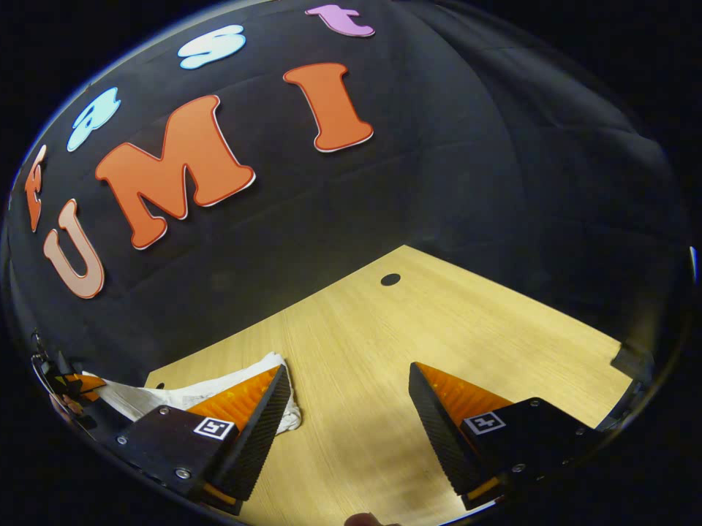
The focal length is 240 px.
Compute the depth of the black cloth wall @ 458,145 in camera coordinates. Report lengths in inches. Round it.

approx. 22 in

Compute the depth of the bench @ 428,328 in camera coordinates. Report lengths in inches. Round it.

approx. 16 in

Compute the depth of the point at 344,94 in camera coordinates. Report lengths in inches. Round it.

approx. 17 in

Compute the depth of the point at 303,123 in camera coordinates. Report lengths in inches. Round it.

approx. 18 in

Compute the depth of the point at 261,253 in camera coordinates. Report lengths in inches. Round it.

approx. 22 in

